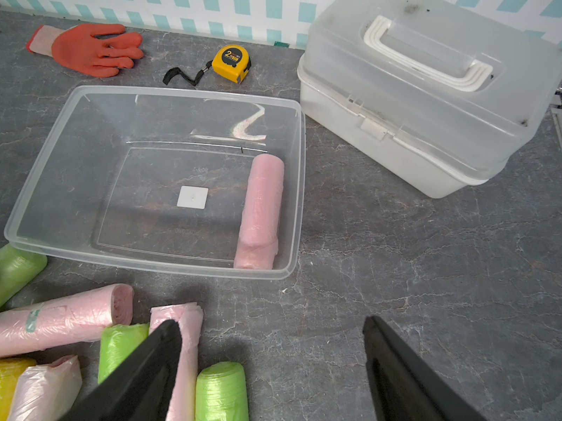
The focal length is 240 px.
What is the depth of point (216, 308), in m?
0.30
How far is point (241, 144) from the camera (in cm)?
37.2
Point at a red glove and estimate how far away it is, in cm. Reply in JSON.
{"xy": [83, 53], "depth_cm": 43.7}
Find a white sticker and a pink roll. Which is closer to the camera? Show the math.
White sticker: at (194, 195), depth ≈ 34.5 cm
Pink roll: at (72, 319), depth ≈ 25.1 cm
Compare the depths: 25.1 < 34.5
Closer: pink roll
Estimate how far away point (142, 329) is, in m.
0.26
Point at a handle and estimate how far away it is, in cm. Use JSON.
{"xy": [468, 84], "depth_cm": 24.3}
